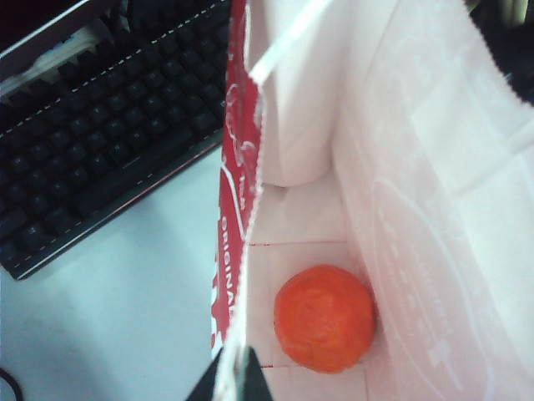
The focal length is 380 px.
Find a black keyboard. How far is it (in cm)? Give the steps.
Location: (86, 149)
Edge pixels: (66, 63), (153, 188)
Size in the image = sqrt((153 - 66)^2 + (188 - 63)^2) = 152 px
Physical size: about 14.1 cm
Depth = focal length * physical size / size in the image = 380 * 14.1 / 152 = 35.2 cm
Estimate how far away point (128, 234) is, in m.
0.348
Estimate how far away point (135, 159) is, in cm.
33.8
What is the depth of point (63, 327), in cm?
32.3
